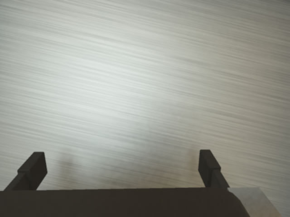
Operator: Let me know the depth of point x=72, y=35. Use cm.
Robot: 16.7
Operator: For this image, determine the depth of the tray at pixel x=147, y=92. Use cm.
Robot: 16.8
Operator: Please give distance of the tray at pixel x=147, y=92 from point x=262, y=99. Use cm.
Robot: 9.0
Operator: Could you estimate how far point x=235, y=110 is from the camera? Use cm.
Robot: 17.0
Operator: From where this photo was taken, how far away is point x=262, y=99? Use cm.
Robot: 17.2
Operator: What depth does the camera see point x=25, y=66 at? Use cm.
Robot: 16.4
